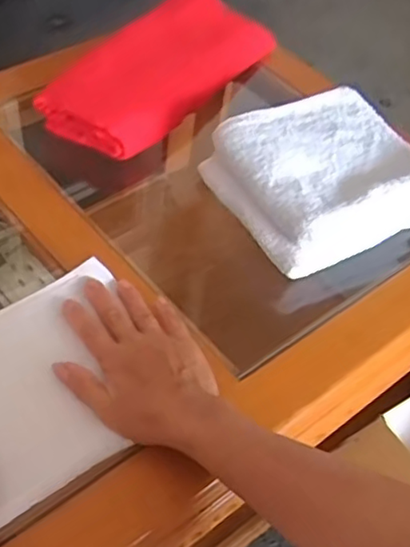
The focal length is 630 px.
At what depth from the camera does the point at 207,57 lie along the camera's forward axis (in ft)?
2.66

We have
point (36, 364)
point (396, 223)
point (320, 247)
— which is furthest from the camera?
point (396, 223)

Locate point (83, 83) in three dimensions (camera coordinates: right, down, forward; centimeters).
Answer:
(-13.2, -20.1, 70.3)

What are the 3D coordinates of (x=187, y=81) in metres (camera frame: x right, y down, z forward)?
(-0.023, -0.223, 0.781)

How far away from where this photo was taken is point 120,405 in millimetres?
462

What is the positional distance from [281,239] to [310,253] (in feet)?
0.11

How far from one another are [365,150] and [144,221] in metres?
0.61

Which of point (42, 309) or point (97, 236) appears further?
point (97, 236)

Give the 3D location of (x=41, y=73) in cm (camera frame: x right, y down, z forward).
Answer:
(-18.8, -22.5, 74.6)

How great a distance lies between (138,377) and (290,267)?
204 mm

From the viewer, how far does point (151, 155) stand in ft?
3.81

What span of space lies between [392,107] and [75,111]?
1.07 meters

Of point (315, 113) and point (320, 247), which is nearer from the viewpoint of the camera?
point (320, 247)

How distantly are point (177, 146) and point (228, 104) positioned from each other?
0.14 metres

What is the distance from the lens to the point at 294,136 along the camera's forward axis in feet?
2.19

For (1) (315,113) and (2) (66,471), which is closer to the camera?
(2) (66,471)

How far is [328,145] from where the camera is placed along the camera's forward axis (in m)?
0.67

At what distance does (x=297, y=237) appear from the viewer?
603mm

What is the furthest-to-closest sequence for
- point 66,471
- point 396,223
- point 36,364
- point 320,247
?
point 396,223, point 320,247, point 36,364, point 66,471

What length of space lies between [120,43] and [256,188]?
0.846 ft

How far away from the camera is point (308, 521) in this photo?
394 millimetres

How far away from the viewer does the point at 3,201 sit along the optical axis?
0.65 meters

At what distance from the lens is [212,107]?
3.615 ft
